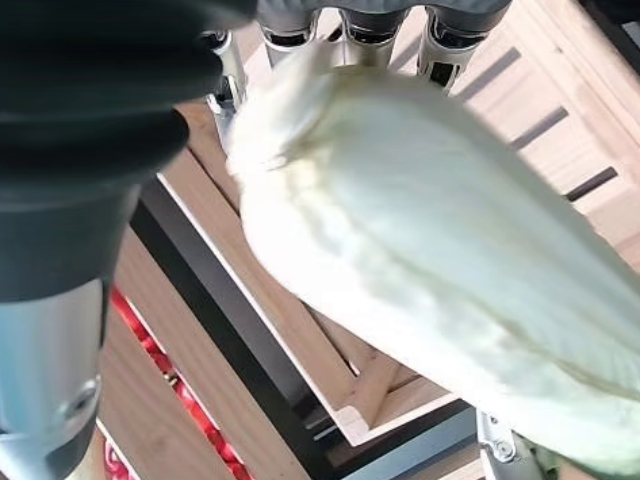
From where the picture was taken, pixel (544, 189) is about 113 mm away.
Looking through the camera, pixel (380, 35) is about 128 mm away.
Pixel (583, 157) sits 432 mm from the camera.
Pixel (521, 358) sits 113 mm from the camera.
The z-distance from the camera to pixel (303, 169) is 100 mm.
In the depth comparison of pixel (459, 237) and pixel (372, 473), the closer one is pixel (459, 237).
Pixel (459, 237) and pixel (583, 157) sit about 411 mm from each other.
